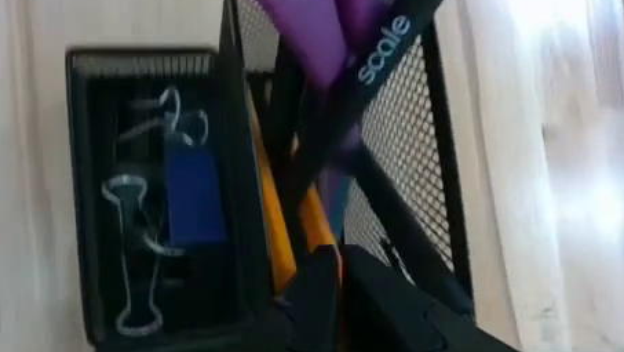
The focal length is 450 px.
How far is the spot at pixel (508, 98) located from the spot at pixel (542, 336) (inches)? 5.0
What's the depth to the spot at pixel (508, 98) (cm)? 24.3
